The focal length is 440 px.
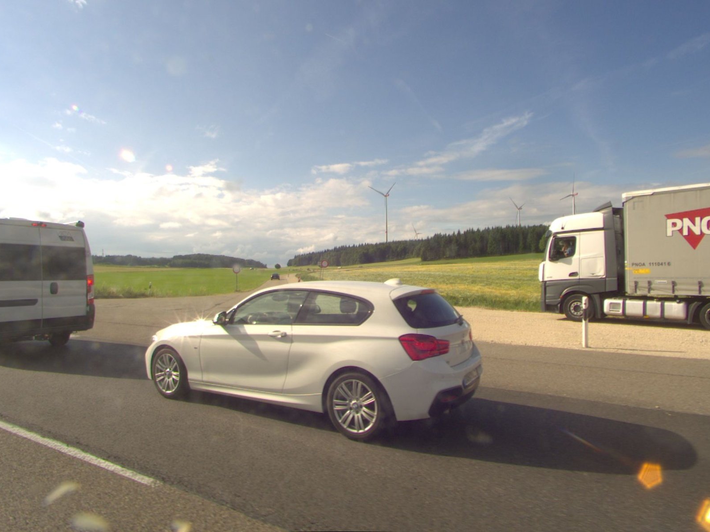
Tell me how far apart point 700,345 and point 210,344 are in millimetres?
10831

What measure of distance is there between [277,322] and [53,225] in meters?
6.61

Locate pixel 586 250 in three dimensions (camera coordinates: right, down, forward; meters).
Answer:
(7.83, -0.49, 15.09)

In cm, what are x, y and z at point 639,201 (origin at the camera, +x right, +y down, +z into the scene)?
(888, -193, 1403)

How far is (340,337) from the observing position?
4.11m

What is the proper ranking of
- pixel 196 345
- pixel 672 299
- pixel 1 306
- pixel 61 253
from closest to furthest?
1. pixel 196 345
2. pixel 1 306
3. pixel 61 253
4. pixel 672 299

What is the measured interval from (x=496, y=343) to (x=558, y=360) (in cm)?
238

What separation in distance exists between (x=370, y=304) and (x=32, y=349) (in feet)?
27.6

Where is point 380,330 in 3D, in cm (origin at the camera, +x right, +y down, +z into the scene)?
(23, 58, 402)

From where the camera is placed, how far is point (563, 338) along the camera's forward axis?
37.1 feet

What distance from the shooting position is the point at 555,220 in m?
16.0

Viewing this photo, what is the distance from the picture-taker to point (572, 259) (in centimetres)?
1536

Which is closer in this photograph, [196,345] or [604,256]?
[196,345]

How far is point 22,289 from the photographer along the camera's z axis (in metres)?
7.91

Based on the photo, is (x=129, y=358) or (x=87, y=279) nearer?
(x=129, y=358)

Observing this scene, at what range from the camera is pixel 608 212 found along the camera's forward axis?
14.7 metres

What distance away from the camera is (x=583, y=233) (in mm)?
15183

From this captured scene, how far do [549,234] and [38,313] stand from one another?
15211 millimetres

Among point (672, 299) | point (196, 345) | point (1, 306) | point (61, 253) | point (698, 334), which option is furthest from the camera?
point (672, 299)

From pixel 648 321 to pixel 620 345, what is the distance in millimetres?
6946

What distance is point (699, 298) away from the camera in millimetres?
13394

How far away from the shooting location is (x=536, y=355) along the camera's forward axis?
8.60 meters

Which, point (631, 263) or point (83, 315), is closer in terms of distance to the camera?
point (83, 315)
